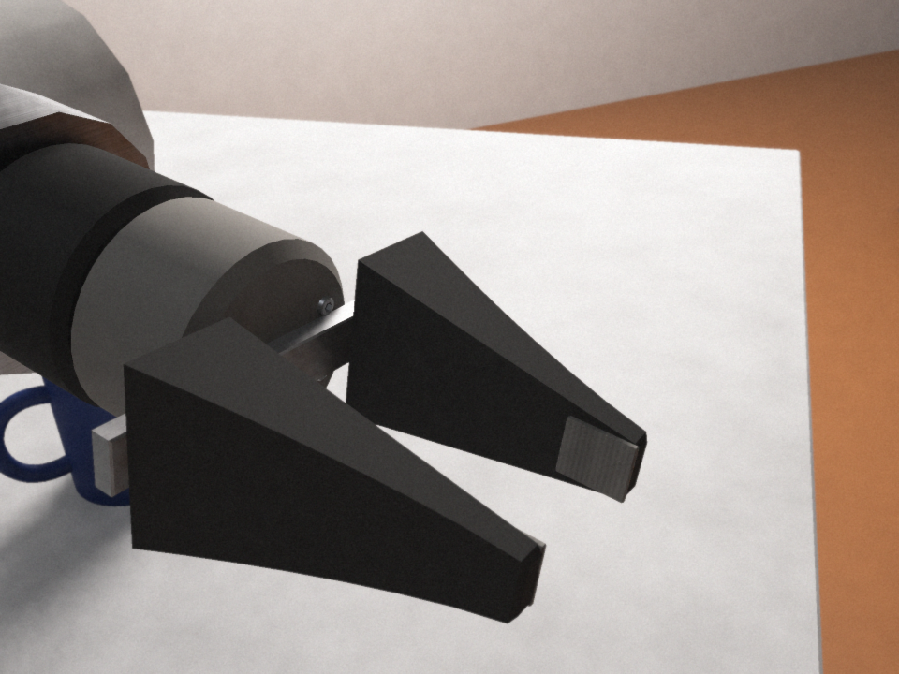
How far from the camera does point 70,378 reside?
0.771ft

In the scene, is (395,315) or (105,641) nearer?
(395,315)

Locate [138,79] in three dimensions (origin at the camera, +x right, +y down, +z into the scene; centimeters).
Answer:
(-93.7, -77.6, 287.6)

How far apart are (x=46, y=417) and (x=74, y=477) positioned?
91mm

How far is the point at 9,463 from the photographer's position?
50.0cm

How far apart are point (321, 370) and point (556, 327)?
0.448m

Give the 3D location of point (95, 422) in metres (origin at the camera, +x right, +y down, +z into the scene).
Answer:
(-0.183, 0.044, 0.495)

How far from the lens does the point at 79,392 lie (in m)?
0.240

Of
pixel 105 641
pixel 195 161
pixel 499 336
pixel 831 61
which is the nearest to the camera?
pixel 499 336

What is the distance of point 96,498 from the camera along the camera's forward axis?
0.523 m

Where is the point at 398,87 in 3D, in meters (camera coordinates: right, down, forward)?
(-0.173, -0.846, 3.241)

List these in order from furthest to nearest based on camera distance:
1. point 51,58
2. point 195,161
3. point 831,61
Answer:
point 831,61
point 195,161
point 51,58

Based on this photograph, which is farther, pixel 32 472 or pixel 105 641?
pixel 32 472

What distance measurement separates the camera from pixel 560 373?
0.723 feet

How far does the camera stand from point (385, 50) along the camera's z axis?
10.374ft

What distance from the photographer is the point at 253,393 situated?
0.185 metres

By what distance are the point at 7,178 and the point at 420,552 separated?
5.77 inches

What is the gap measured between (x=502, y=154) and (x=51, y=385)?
591mm

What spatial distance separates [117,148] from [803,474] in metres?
0.405

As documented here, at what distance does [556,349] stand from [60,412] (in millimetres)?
315

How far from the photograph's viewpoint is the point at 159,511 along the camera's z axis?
7.73 inches

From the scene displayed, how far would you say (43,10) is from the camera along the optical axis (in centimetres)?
30.2

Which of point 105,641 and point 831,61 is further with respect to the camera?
point 831,61
